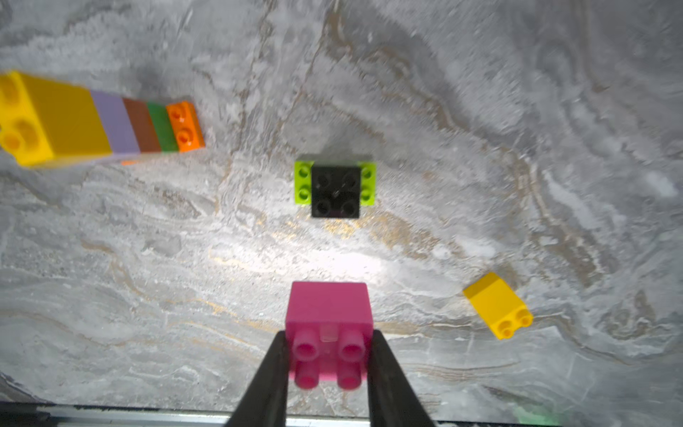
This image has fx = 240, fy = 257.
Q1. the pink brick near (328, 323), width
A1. Around 30mm.

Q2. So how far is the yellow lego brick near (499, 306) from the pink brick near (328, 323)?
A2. Around 186mm.

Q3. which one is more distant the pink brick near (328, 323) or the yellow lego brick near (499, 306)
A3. The yellow lego brick.

